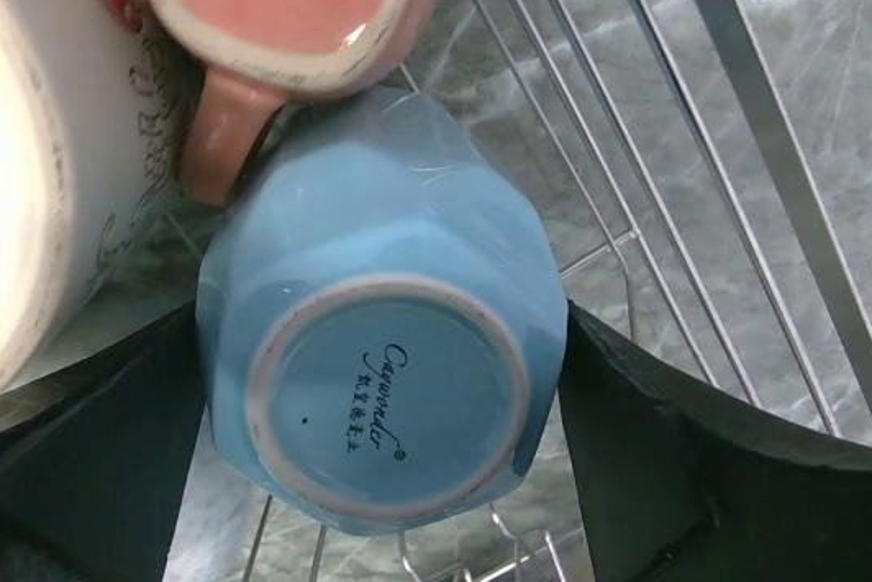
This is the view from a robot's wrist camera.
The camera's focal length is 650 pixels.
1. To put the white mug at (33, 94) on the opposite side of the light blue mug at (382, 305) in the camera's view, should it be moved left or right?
right
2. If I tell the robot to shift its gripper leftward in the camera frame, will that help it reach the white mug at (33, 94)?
yes
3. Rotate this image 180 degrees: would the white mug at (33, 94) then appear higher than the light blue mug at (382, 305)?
no
